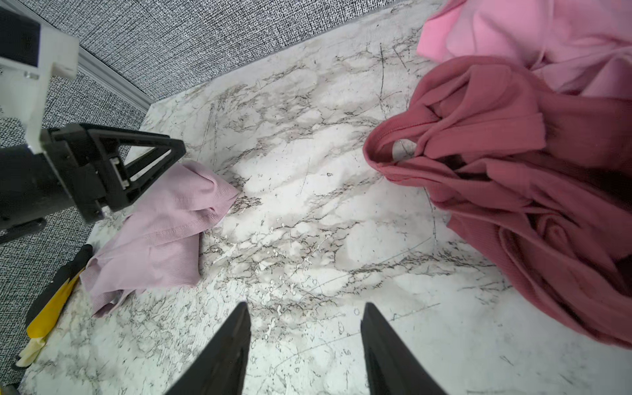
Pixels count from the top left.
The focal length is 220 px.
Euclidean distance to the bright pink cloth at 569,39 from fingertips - 234 mm
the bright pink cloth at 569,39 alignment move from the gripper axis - right 177 mm, up 105 mm
